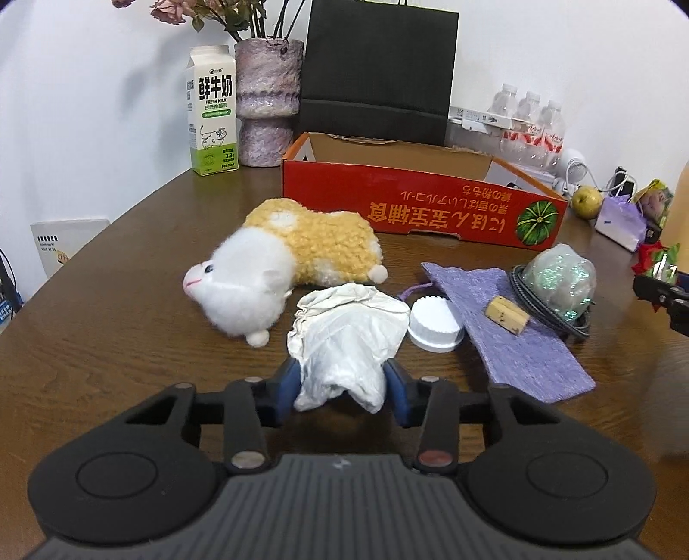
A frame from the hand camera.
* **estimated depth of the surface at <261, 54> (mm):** 412
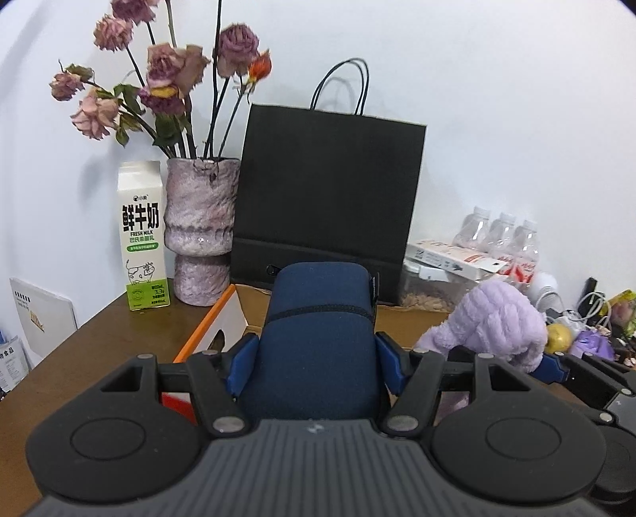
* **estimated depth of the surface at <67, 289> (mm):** 619
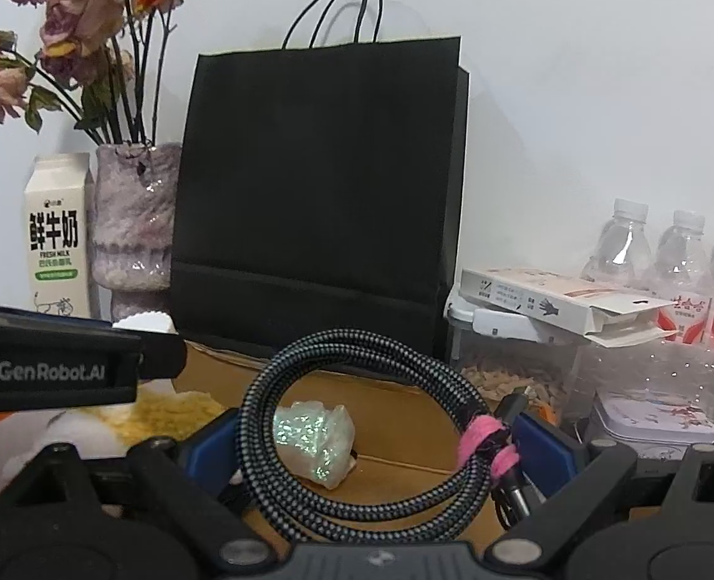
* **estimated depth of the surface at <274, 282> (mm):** 383
